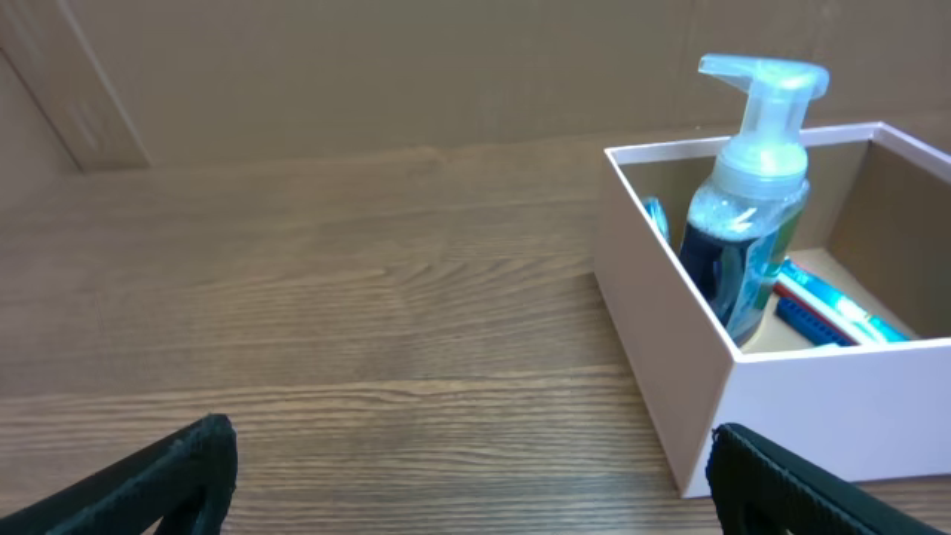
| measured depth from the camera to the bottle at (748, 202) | 0.244 meters |
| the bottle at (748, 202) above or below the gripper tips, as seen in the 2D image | above |
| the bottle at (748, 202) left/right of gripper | right |
